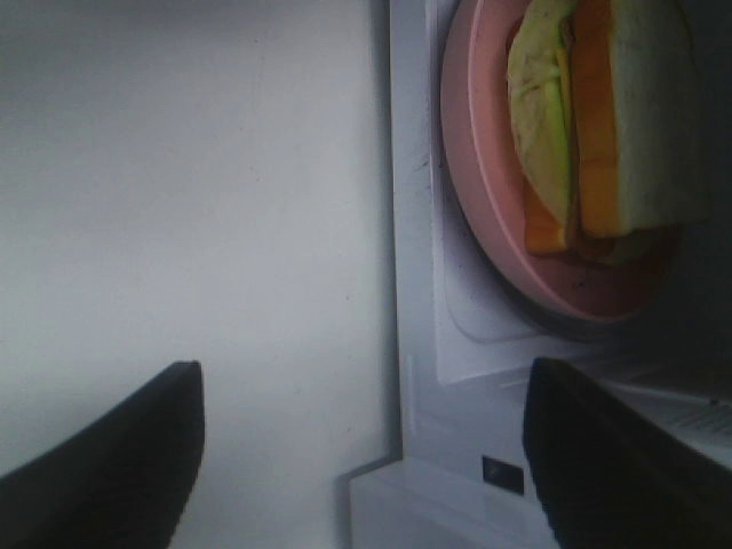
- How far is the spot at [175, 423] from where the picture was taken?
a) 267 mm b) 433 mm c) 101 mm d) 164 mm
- c
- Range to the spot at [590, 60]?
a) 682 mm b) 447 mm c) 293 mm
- c
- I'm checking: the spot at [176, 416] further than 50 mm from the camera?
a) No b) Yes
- b
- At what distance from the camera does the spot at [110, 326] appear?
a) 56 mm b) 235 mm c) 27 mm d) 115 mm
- b
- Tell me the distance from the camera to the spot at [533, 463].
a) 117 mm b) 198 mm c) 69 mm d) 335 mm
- a
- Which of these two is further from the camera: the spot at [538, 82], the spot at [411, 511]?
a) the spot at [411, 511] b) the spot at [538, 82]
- b
